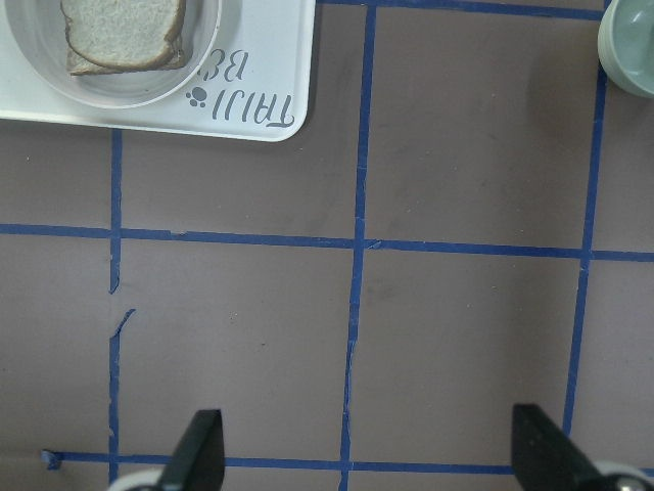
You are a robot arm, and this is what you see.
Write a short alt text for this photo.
Sliced bread in a round white dish on a white tray, on a brownish surface marked with a grid of blue tape.
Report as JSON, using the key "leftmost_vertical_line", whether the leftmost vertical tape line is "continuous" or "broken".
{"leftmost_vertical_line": "broken"}
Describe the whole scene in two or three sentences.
A brownish-grey surface is divided into a grid by strips of blue tape, and most of it is bare. At the top left, a white tray with dark lettering and a paw print holds a round white dish with slices of bread, while a pale green dish is partly visible at the top right. Two dark gripper fingers show at the bottom edge.
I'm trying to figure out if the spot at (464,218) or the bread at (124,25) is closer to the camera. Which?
the bread at (124,25)
